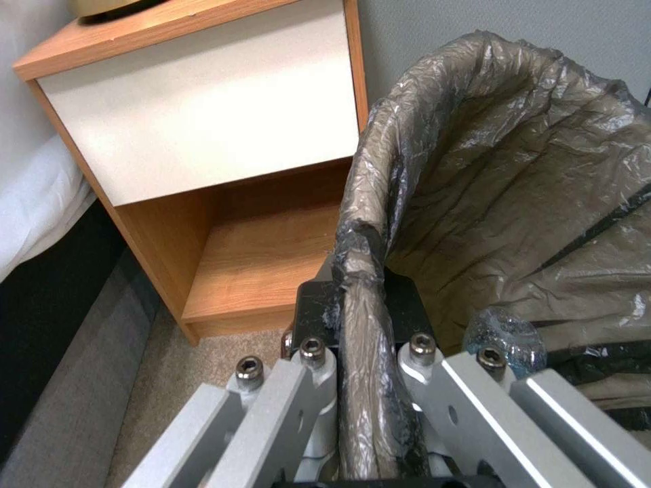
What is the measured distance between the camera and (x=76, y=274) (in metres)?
0.490

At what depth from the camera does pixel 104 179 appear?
462 millimetres

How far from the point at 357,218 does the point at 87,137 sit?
1.502ft

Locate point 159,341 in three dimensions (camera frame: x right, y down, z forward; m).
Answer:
(-0.343, 0.149, 0.680)

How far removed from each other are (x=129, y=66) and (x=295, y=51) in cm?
19.4

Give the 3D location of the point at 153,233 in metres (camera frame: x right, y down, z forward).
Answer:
(-0.297, -0.015, 0.570)

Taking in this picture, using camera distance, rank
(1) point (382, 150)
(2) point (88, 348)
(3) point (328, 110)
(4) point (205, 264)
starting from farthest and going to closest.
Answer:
(4) point (205, 264), (2) point (88, 348), (3) point (328, 110), (1) point (382, 150)

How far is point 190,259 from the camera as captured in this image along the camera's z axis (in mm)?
668

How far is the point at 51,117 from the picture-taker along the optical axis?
0.416 metres

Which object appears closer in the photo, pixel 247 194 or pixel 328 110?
pixel 328 110

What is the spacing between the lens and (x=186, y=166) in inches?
17.59

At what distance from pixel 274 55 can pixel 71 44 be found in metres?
0.243

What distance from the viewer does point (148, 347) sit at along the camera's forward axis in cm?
67.6

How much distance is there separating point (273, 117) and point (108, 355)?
0.444 metres

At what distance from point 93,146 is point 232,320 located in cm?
30.7

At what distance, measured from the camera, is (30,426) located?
430 mm

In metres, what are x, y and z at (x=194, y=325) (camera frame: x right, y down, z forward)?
(-0.253, 0.117, 0.641)

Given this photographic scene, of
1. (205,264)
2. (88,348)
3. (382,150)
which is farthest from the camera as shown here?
(205,264)

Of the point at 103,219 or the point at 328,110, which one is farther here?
the point at 103,219

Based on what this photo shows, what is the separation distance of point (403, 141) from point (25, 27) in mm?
549

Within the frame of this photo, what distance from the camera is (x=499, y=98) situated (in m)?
0.165

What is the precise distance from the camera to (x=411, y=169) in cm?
13.9

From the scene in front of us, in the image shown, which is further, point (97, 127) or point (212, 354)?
point (212, 354)
